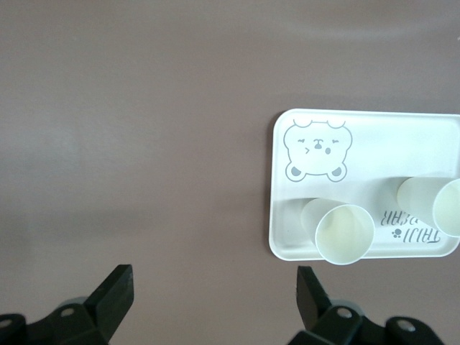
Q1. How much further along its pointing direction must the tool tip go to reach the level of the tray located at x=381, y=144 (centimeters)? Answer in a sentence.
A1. The forward distance from the fingertips along the approach axis to the tray located at x=381, y=144 is 25.8 centimeters.

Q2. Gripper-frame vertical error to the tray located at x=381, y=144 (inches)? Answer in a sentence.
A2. The gripper's vertical error to the tray located at x=381, y=144, expressed in its own frame, is 3.4 inches up.

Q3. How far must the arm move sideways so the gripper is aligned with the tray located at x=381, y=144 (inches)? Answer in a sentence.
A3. Laterally, the tray located at x=381, y=144 lies away from the gripper tips by 9.1 inches right.

